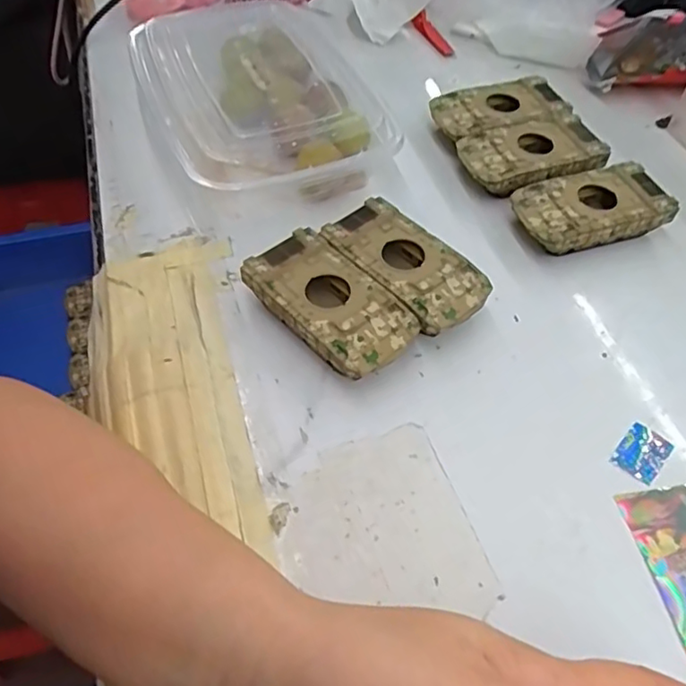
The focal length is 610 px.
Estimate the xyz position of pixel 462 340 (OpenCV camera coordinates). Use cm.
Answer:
(6.7, -0.1, 33.9)

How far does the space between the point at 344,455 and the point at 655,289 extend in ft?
0.736

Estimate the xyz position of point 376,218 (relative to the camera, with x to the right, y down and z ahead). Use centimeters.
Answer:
(2.0, -7.3, 35.9)

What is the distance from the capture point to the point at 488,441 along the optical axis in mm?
305

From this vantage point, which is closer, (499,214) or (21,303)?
(499,214)

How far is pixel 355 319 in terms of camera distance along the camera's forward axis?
31.6cm

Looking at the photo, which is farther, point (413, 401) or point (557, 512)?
point (413, 401)

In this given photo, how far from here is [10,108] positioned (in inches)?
32.79

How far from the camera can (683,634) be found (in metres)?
0.249

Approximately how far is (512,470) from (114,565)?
18.7 centimetres

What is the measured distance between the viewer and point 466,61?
0.525m

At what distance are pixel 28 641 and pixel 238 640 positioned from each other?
81.5 cm

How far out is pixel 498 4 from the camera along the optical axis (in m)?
0.500

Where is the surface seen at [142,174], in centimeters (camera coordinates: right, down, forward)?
(-13.2, -11.2, 40.1)

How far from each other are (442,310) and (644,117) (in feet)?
0.943

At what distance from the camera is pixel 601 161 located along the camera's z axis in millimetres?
411

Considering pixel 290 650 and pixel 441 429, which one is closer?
pixel 290 650

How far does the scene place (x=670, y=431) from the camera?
309 mm

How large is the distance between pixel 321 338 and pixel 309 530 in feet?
0.309

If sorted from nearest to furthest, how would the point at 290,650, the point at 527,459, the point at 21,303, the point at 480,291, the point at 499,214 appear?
the point at 290,650 → the point at 527,459 → the point at 480,291 → the point at 499,214 → the point at 21,303

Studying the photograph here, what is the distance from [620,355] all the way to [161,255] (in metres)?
0.273

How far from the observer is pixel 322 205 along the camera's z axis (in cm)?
40.6

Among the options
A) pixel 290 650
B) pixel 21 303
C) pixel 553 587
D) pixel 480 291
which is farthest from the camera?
pixel 21 303
